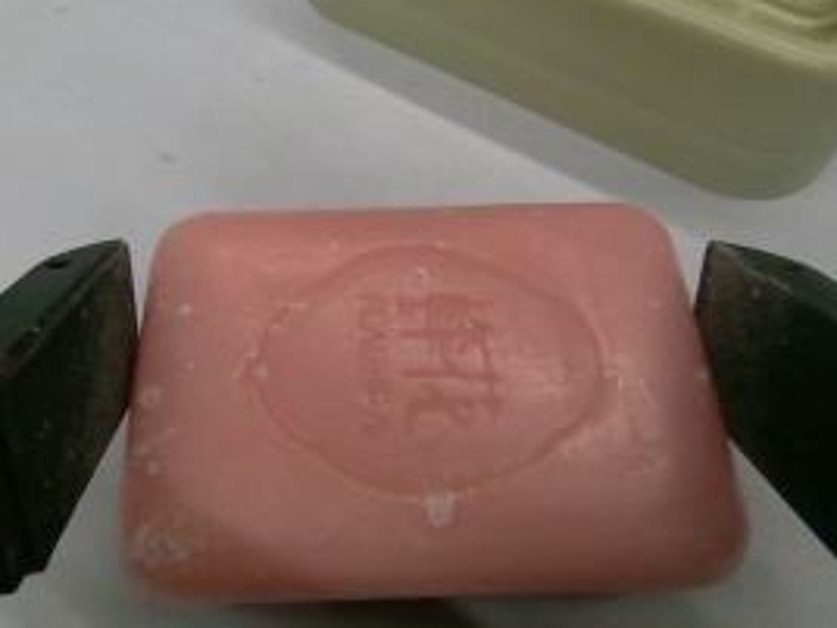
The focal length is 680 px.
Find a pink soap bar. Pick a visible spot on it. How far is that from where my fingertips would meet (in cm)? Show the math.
Where the fingertips would meet: at (408, 292), depth ≈ 11.2 cm
Pink soap bar: at (429, 410), depth ≈ 7.5 cm
Forward = object depth - fingertip depth = 7.5 - 11.2 = -3.7 cm
Right of the fingertips ≈ -0.1 cm
Down from the fingertips ≈ 1.1 cm
Distance = √(forward² + right² + down²) = √((-3.7)² + (-0.1)² + 1.1²) = 3.9 cm
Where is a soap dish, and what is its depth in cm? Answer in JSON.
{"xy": [569, 48], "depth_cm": 12.7}
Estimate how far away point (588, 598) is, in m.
0.098
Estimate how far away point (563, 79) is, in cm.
13.3
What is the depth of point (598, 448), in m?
0.074
